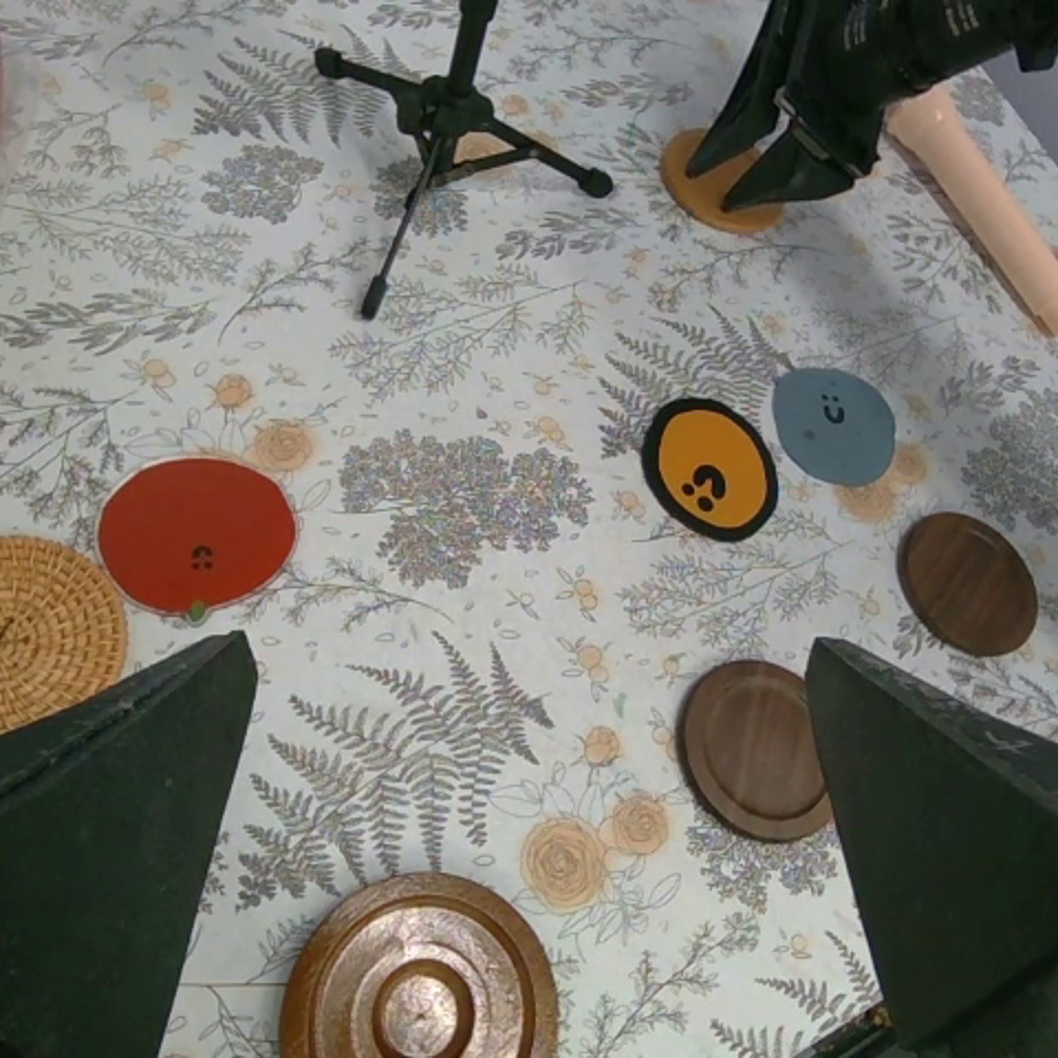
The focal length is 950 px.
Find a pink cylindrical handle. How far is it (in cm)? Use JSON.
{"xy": [929, 131], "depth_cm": 69.8}
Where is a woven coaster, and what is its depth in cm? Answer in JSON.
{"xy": [1, 627], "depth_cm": 39.0}
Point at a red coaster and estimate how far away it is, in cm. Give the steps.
Pixel: (195, 534)
Edges: (107, 566), (286, 497)
Size in the image = sqrt((286 - 107)^2 + (566 - 497)^2) = 192 px
Actual size ≈ 8.5 cm
Distance = focal length * actual size / size in the image = 950 * 8.5 / 192 = 42.1 cm
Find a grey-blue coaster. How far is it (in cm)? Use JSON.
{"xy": [836, 428], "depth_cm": 57.8}
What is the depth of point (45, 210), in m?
0.49
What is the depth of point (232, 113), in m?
0.55
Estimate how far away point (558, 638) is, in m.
0.47
